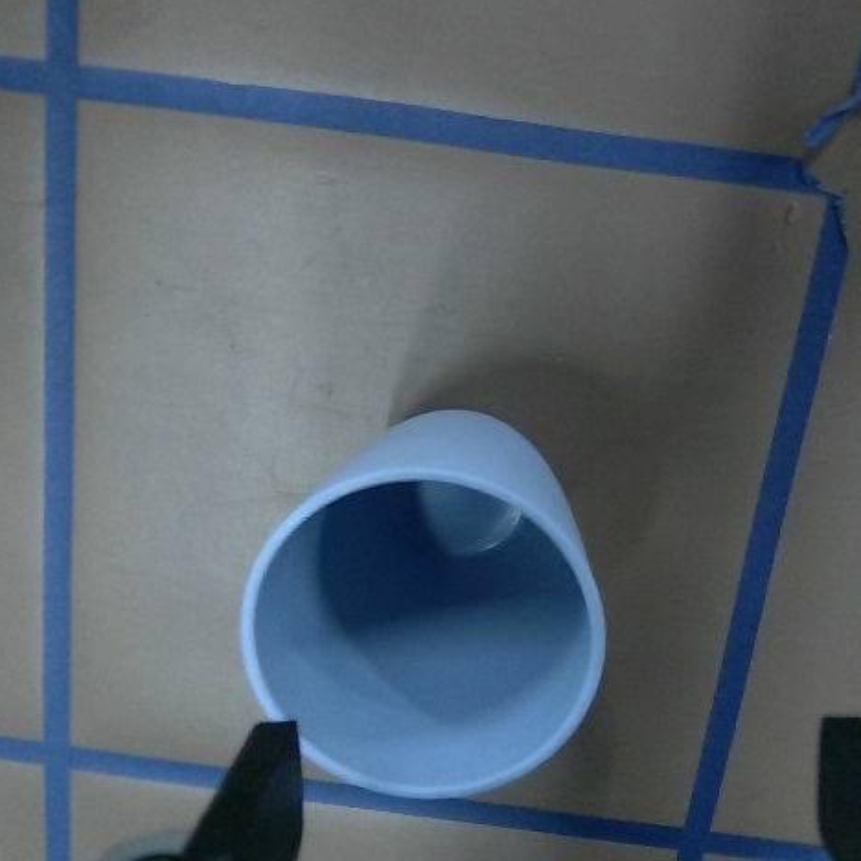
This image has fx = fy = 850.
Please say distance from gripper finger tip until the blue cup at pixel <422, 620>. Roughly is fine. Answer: 4 in.
